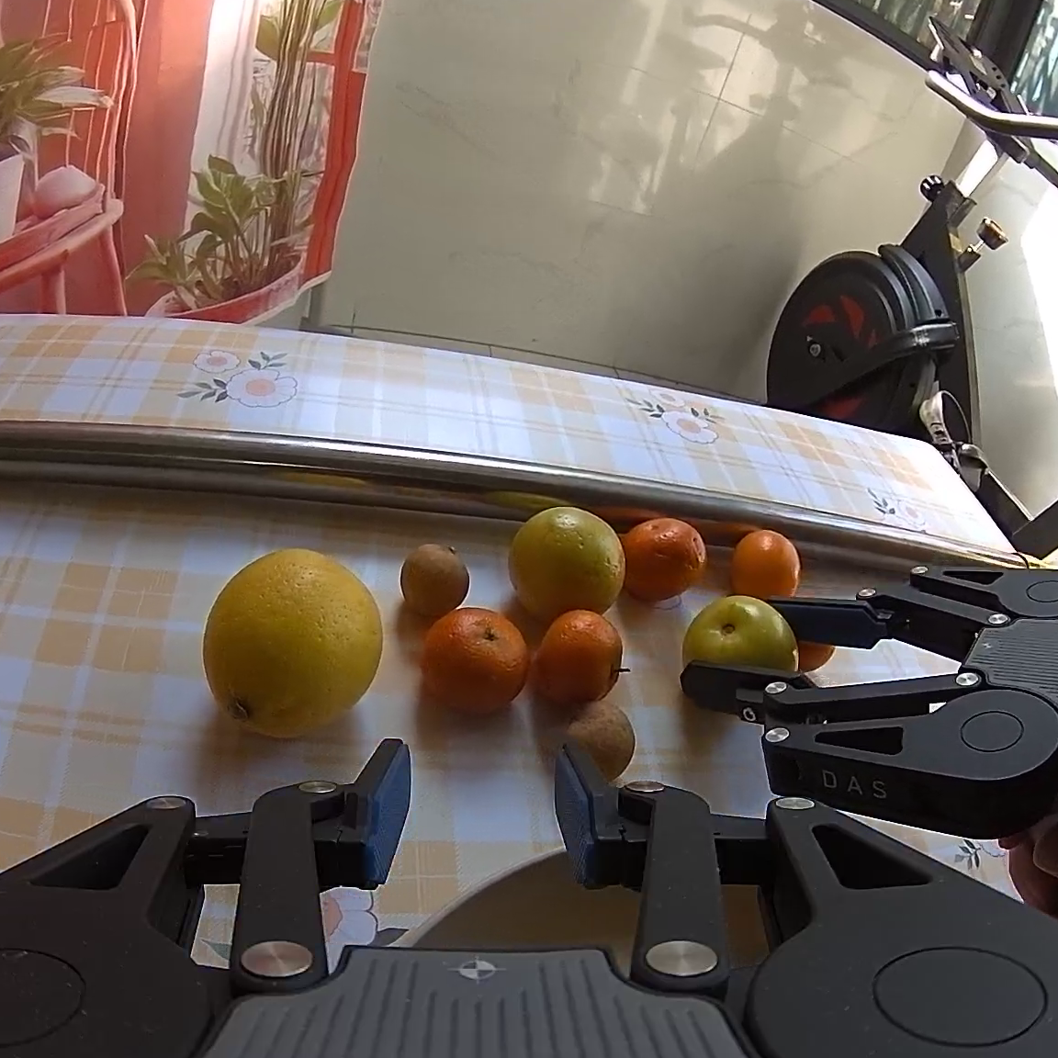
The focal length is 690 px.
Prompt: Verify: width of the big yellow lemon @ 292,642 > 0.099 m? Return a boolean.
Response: False

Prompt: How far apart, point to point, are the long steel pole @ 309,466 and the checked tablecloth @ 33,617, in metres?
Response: 0.130

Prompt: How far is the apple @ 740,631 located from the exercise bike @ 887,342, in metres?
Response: 1.033

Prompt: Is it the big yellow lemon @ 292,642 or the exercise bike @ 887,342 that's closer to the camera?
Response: big yellow lemon

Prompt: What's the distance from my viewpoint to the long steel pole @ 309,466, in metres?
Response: 0.281

